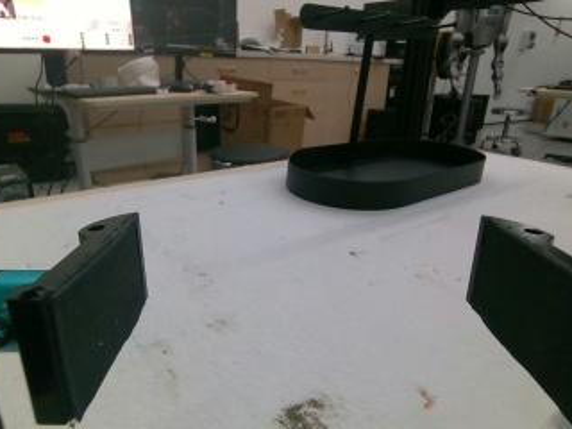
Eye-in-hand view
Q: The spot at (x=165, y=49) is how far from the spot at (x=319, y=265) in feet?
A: 6 feet
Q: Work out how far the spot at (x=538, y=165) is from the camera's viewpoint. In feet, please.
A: 2 feet
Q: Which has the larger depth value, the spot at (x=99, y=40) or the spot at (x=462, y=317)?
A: the spot at (x=99, y=40)
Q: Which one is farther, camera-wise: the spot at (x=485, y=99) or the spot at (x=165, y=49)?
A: the spot at (x=485, y=99)
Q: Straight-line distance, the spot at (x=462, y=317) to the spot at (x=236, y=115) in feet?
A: 8 feet
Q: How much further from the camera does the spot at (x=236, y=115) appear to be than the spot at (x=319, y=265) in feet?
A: 7 feet
